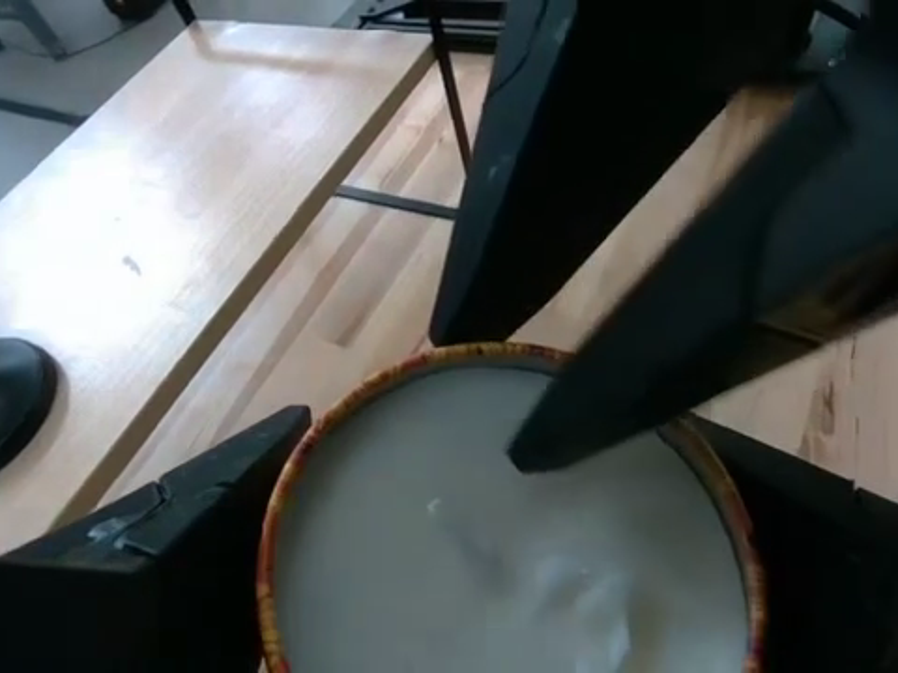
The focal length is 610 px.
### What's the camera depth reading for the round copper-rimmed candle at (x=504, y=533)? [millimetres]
76

